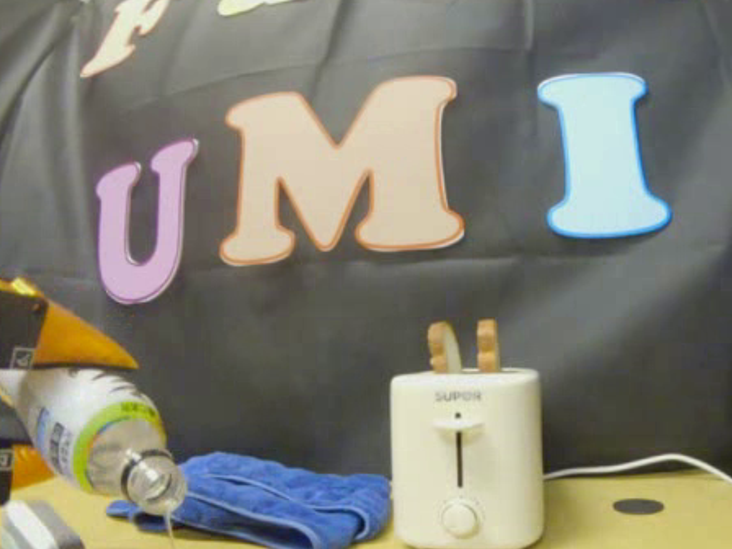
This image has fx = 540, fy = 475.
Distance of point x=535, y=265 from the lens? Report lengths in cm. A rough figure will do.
72 cm

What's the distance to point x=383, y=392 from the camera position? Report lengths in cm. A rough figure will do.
77 cm

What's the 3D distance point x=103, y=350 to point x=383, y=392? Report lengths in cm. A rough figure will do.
54 cm

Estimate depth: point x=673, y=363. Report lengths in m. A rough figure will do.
0.61 m

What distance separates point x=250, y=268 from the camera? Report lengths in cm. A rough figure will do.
87 cm

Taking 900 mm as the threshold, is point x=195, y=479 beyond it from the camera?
No

